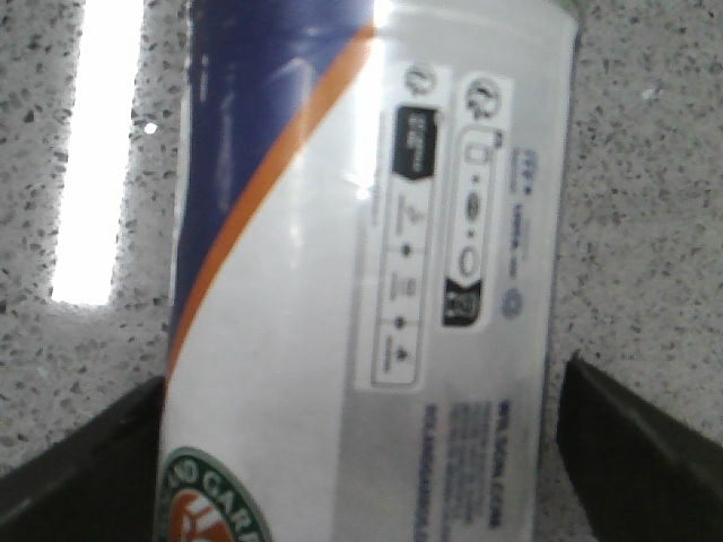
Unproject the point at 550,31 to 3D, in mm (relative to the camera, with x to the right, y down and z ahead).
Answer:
(30, -35, 86)

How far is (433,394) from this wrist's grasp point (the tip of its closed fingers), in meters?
0.04

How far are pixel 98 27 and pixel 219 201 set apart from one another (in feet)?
0.27

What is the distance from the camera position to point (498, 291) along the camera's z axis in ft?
0.27

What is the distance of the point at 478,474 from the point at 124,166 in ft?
0.35

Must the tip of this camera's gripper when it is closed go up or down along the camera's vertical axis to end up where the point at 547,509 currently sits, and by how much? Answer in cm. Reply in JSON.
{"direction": "down", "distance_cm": 4.3}

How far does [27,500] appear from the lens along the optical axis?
7.2 centimetres

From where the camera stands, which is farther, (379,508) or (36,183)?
(36,183)

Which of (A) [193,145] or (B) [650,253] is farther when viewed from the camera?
(B) [650,253]

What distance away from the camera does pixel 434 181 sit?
78mm

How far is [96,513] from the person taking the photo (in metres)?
0.08

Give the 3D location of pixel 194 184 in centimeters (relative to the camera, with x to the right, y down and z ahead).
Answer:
(-2.5, -1.1, 8.5)

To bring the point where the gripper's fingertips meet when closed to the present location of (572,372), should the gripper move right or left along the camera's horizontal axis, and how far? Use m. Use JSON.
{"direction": "right", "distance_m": 0.039}

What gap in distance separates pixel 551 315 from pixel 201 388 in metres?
0.11

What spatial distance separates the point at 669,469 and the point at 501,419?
2.3cm

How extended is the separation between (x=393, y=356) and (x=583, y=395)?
0.05 metres

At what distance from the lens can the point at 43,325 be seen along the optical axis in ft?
0.43

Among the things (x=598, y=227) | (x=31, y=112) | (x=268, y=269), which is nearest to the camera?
(x=268, y=269)

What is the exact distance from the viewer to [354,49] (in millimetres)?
75

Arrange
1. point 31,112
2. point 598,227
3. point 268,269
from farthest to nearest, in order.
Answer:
point 598,227 > point 31,112 > point 268,269

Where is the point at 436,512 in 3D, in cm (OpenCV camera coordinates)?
(1.1, 3.6, 8.0)

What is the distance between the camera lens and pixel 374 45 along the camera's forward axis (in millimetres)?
75

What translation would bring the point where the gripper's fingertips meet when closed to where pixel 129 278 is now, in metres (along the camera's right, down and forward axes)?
(-0.059, -0.027, 0.020)

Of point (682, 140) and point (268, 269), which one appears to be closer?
point (268, 269)

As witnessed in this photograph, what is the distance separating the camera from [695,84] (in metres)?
0.17

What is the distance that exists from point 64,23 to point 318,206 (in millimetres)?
96

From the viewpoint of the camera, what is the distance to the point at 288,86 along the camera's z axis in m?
0.08
